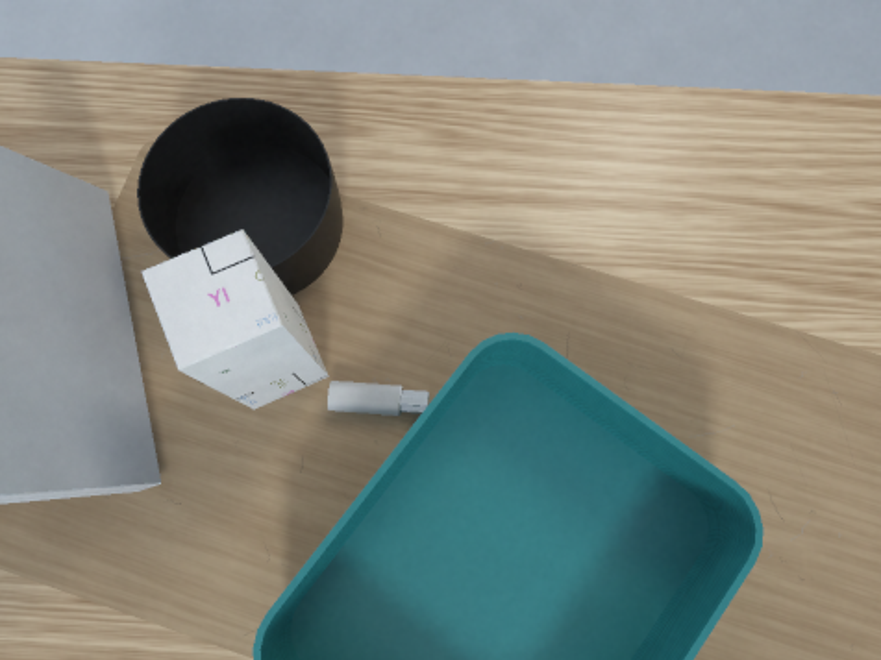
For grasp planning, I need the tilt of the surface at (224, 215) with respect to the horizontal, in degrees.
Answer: 0°
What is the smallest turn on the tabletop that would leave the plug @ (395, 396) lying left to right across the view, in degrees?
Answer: 4°
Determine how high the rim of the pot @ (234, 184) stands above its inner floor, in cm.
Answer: 4.6 cm
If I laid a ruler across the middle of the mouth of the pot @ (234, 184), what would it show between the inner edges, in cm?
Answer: 10.1 cm
